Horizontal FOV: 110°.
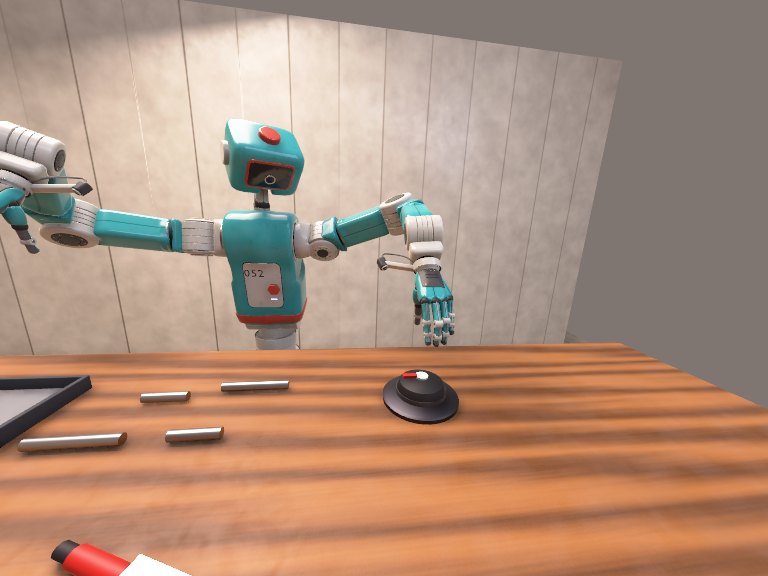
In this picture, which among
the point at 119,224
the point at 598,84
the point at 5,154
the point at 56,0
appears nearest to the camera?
the point at 5,154

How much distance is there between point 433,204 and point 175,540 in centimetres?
203.3

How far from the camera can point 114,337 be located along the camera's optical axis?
193.5 centimetres

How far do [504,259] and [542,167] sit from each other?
2.389ft

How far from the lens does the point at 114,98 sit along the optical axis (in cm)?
161.5

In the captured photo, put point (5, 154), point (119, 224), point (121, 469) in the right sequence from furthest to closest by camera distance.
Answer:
1. point (119, 224)
2. point (5, 154)
3. point (121, 469)

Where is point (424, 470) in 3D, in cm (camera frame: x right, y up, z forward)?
(4.6, -20.5, 30.5)

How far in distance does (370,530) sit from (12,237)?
2811mm

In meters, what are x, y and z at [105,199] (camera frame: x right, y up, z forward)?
(-1.776, 0.564, 1.730)

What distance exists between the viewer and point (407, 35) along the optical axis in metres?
1.732

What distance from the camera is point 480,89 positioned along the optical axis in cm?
186.1

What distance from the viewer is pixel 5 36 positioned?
149.0 cm

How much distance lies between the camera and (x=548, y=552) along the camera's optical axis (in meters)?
0.232

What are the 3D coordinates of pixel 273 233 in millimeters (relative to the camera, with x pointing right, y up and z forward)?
(-262, 129, 643)

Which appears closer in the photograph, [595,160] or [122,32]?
[122,32]

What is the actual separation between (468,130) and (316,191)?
3.782 feet

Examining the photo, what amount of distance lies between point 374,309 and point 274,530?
1.898m

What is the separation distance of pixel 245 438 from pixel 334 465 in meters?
0.122

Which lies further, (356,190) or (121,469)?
(356,190)

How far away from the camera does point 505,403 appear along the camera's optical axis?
16.82 inches

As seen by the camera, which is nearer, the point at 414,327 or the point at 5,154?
the point at 5,154

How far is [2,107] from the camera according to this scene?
5.114 ft

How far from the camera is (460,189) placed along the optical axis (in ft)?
6.574
